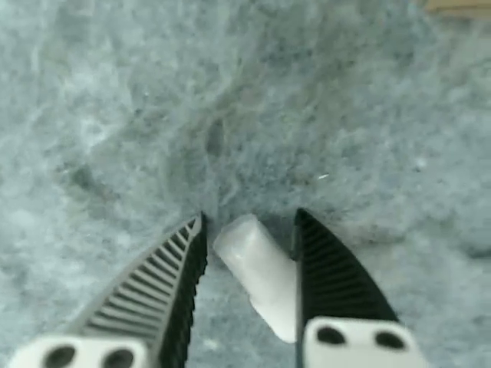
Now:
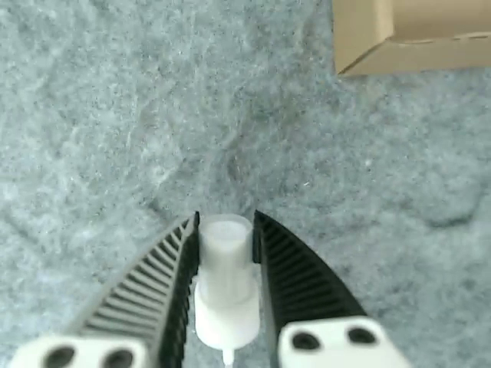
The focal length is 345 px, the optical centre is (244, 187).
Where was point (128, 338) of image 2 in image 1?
on the gripper
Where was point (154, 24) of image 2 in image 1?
out of view
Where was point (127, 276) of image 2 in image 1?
on the gripper
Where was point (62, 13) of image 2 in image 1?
out of view
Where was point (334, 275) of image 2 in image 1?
on the gripper
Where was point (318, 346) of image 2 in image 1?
on the gripper
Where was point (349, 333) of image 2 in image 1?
on the gripper
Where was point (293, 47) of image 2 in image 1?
out of view
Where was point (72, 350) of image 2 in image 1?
on the gripper
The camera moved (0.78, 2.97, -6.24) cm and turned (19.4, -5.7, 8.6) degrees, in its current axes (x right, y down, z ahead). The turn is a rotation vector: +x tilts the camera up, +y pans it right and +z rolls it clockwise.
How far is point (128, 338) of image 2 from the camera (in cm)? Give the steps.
In image 1: it moves with the camera, so can't triangulate
Depth ≈ 7.8 cm
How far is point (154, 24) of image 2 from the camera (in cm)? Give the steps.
In image 1: out of view, so can't triangulate
Depth ≈ 15.7 cm
